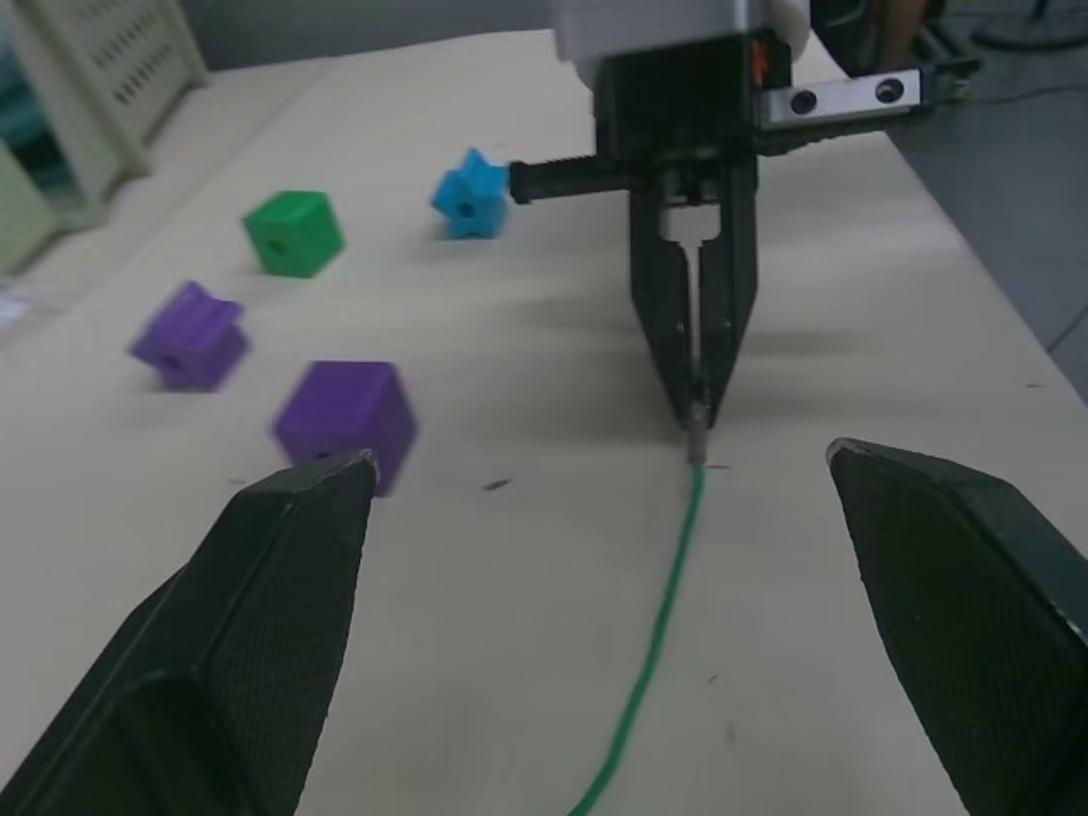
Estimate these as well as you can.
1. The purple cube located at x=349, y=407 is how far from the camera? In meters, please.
0.19 meters.
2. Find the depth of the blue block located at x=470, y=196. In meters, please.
0.29 meters.
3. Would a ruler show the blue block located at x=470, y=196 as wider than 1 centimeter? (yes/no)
Yes.
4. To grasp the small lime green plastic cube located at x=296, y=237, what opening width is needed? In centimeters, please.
4 centimeters.
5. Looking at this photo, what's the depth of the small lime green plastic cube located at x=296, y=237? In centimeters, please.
29 centimeters.
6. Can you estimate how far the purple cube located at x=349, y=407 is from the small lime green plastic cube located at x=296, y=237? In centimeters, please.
14 centimeters.
